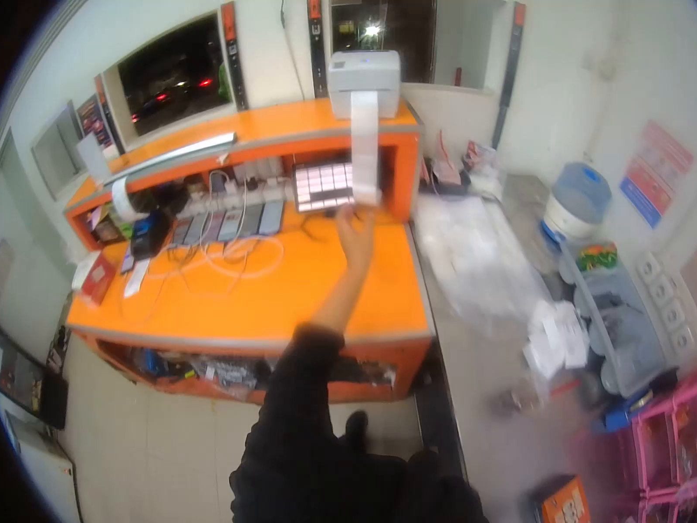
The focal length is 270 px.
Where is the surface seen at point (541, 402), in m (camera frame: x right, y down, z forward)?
(0.364, 0.278, 0.361)

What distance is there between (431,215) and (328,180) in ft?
1.102

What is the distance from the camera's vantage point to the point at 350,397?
1.173 meters

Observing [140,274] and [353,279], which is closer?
[353,279]

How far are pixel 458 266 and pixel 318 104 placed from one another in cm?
70.5

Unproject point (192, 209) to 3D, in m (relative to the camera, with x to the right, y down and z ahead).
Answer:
(-0.630, -0.205, 0.925)

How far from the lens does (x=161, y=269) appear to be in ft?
2.504

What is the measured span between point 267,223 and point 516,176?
0.954 m

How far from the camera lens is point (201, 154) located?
61.7 centimetres

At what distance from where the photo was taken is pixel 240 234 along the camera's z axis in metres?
0.825

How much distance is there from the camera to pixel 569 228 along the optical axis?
25.48 inches

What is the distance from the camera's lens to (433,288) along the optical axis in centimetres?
65.8

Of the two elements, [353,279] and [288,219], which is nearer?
[353,279]

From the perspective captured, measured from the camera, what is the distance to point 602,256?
0.529 m

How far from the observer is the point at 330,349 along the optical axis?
38.3 cm

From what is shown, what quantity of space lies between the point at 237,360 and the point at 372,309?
2.954 feet

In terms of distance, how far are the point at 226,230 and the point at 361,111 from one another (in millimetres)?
581

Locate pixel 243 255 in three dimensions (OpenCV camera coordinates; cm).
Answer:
(-32.1, -1.8, 76.9)

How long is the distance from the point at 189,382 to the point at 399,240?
1.405 m

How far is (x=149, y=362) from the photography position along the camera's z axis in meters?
1.235
